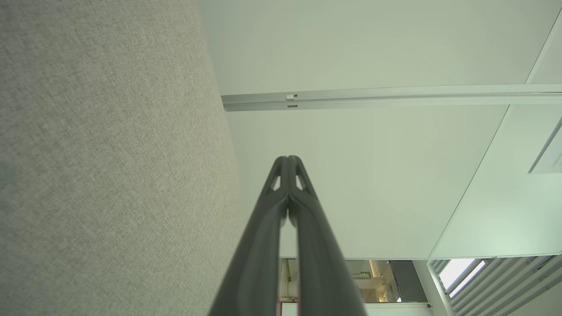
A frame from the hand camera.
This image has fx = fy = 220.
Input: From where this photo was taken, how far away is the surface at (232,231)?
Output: The distance between the camera and the surface at (232,231) comes out to 0.422m.
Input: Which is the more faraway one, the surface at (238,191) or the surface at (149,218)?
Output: Comparing how far the surface at (238,191) and the surface at (149,218) are from the camera, the farther is the surface at (238,191).
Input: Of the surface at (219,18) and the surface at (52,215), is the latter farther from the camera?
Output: no
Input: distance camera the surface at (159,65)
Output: By my estimate, the surface at (159,65) is 0.217m from the camera.
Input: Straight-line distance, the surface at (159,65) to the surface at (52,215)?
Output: Measured in 3D, the distance from the surface at (159,65) to the surface at (52,215) is 0.160m.
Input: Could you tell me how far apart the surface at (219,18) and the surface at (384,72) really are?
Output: The distance separating the surface at (219,18) and the surface at (384,72) is roughly 0.513m.
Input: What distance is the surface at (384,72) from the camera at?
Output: The surface at (384,72) has a depth from the camera of 0.660m.
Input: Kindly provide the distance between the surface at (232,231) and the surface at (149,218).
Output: A straight line from the surface at (232,231) to the surface at (149,218) would be 0.243m long.
